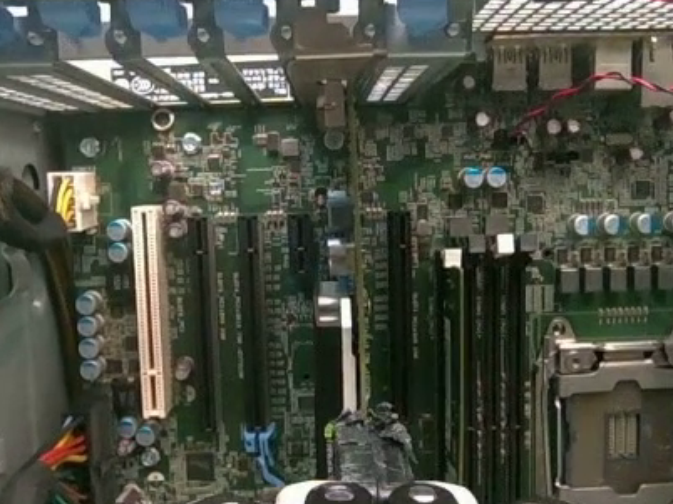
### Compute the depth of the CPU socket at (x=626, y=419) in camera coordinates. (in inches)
11.1 in.

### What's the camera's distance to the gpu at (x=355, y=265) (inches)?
8.1 in.

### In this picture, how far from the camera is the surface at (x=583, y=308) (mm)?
280 mm.

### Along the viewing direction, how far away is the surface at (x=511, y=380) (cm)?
28.0 cm.

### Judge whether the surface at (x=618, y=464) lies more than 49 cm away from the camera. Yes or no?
No.

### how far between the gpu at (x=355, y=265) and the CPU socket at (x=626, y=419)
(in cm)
15.7 cm.

